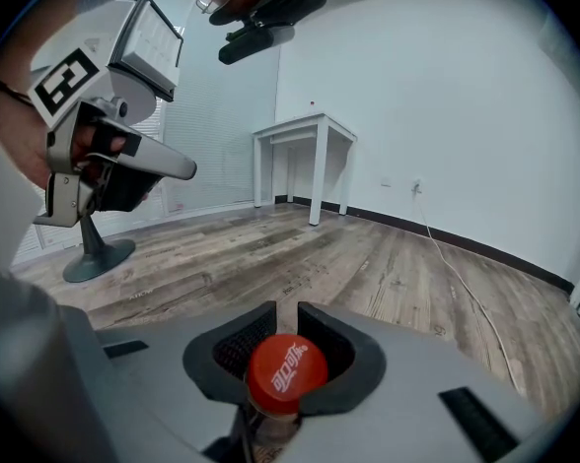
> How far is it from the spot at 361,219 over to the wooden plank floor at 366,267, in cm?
approx. 85.6 cm
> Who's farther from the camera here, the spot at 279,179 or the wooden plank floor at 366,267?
the spot at 279,179
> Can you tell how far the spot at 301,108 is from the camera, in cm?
approx. 137.8 cm
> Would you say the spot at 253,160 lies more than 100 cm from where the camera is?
yes
